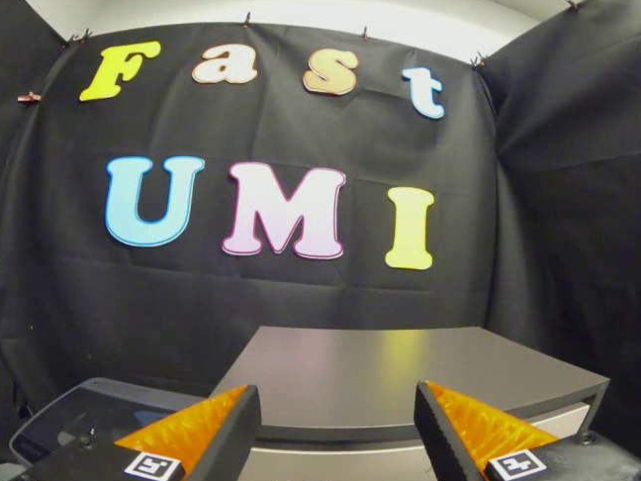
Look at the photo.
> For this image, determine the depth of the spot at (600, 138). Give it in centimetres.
20.1 centimetres or so.
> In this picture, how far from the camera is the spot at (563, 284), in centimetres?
The camera is 25.8 centimetres from the spot at (563, 284).
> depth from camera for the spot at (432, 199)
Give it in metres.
Approximately 0.340 metres.
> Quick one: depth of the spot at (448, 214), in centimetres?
Looks like 33.9 centimetres.
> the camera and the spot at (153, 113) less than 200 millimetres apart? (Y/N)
N
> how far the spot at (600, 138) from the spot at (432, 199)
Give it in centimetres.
approx 20.3 centimetres
